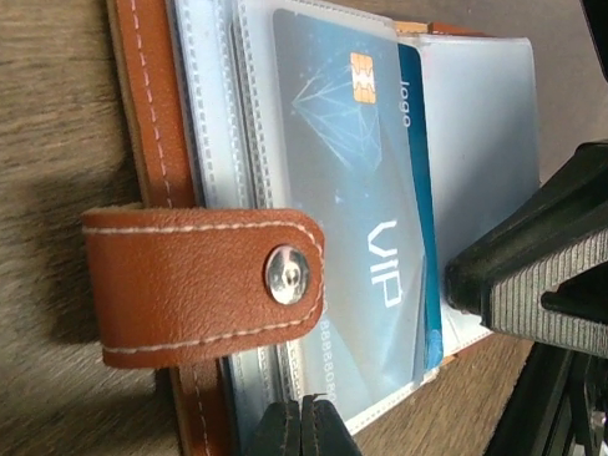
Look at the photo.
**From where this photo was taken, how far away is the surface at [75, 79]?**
Approx. 3.0 in.

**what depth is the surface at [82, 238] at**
Approx. 2.9 in.

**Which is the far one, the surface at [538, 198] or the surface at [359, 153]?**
The surface at [538, 198].

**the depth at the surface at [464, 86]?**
Approx. 5.8 in.

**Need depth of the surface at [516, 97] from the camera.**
Approx. 6.5 in.

